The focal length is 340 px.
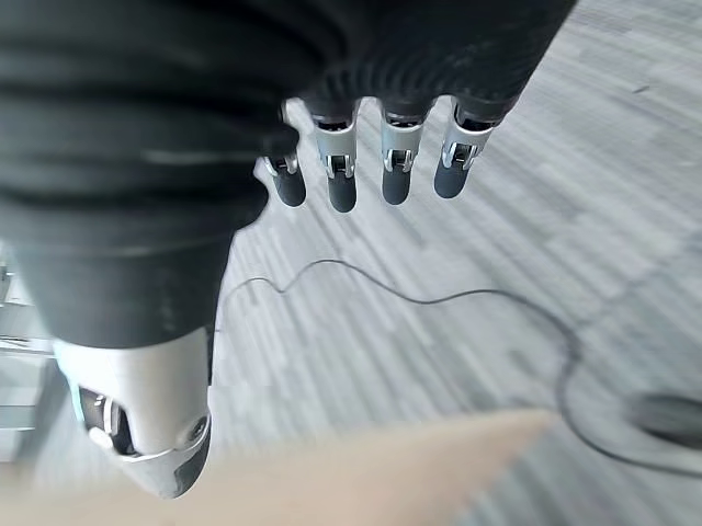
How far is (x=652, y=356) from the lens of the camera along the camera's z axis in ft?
1.700

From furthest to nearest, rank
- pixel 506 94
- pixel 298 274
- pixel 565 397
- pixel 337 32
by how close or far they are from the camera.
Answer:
1. pixel 298 274
2. pixel 565 397
3. pixel 506 94
4. pixel 337 32

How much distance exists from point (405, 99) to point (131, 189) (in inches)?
2.29

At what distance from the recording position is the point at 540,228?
2.183ft

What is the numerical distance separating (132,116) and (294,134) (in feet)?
0.102

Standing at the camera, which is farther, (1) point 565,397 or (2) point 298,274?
(2) point 298,274

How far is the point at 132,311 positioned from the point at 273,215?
1222 millimetres

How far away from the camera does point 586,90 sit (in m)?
0.682

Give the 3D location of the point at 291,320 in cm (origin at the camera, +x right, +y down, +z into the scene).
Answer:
(-13.1, 12.8, 105.5)

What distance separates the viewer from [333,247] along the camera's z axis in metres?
1.007

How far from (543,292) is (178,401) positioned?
70.3cm

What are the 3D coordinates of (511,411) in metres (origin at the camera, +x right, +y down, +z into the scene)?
(0.319, 0.239, 0.624)

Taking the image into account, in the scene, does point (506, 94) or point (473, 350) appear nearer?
point (506, 94)

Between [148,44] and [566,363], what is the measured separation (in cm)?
70.7

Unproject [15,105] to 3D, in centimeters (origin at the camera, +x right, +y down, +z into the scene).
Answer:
(-3.3, -1.8, 3.5)

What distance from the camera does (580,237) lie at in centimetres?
61.8

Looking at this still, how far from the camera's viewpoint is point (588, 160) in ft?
2.114

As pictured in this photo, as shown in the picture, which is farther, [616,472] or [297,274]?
[297,274]

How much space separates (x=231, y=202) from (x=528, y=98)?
909 millimetres

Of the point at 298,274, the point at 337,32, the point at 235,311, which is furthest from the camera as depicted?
the point at 235,311

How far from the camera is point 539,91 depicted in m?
0.740

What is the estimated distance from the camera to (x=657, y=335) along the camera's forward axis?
1.706 feet

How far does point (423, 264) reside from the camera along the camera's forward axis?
80.4 centimetres
